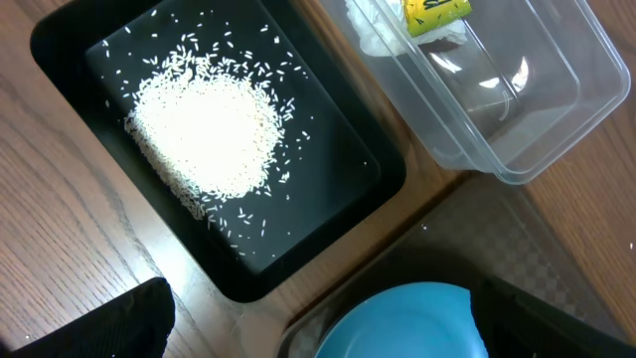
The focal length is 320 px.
Depth comparison of point (x=598, y=29) and point (x=121, y=223): the farther is point (x=121, y=223).
Depth comparison of point (x=230, y=45) and point (x=432, y=81): the farther is point (x=230, y=45).
Depth comparison of point (x=91, y=126) and point (x=333, y=42): the farther is point (x=333, y=42).
The camera is separated from point (x=149, y=58) by 28 cm.
The straight-line distance between point (x=230, y=45) and point (x=333, y=42) is 10 cm.
Straight-line distance, point (x=598, y=29) to point (x=91, y=126): 40 cm.
